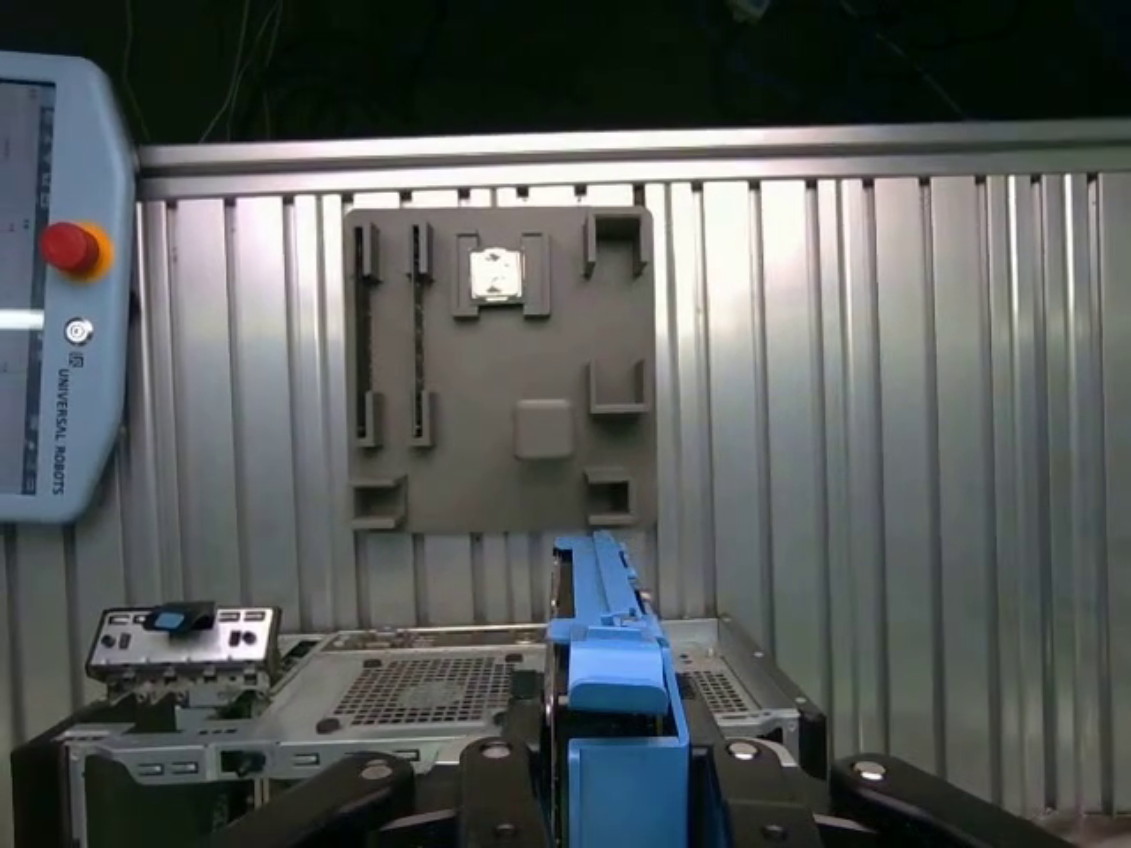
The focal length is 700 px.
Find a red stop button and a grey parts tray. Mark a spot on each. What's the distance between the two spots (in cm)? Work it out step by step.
Red stop button: pixel (68, 246), depth ≈ 41.7 cm
Grey parts tray: pixel (500, 327), depth ≈ 46.8 cm
Gap across the image ≈ 26.1 cm
Depth gap = 46.8 - 41.7 = 5.1 cm
Total distance = sqrt(gap across the image^2 + depth gap^2) = sqrt(26.1^2 + 5.1^2) = 26.6 cm
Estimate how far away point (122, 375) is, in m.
0.446
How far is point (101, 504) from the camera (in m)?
0.473
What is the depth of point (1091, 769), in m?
0.491
